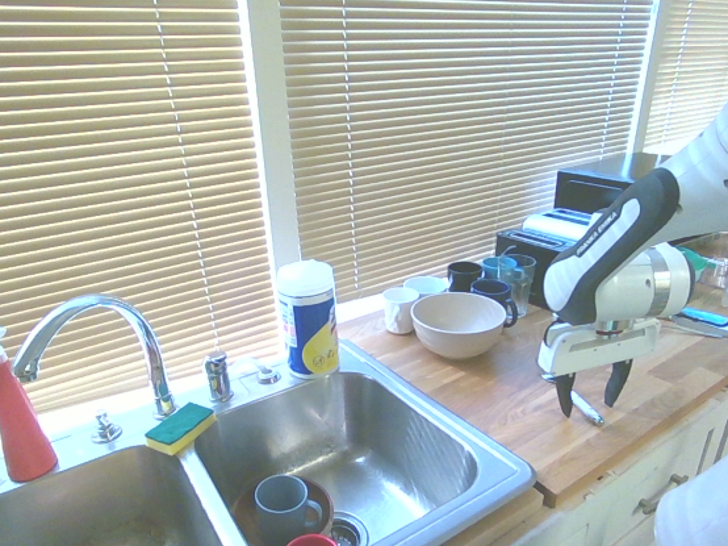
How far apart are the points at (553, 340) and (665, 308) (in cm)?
16.4
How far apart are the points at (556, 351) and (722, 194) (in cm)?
36.0
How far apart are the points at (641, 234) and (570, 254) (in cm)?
11.5
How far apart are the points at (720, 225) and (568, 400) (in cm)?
41.8
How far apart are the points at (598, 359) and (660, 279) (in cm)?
21.3
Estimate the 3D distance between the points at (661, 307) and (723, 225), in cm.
17.7
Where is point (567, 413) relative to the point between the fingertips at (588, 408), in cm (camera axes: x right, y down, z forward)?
-4.5, 0.4, -2.2
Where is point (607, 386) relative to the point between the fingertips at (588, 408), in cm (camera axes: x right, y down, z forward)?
3.4, -3.8, 0.2
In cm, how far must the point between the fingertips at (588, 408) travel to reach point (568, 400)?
6.4
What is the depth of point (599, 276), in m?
0.603
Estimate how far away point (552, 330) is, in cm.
78.7
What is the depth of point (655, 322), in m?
0.805
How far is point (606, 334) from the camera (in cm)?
78.5
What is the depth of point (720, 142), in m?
0.463
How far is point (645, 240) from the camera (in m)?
0.539
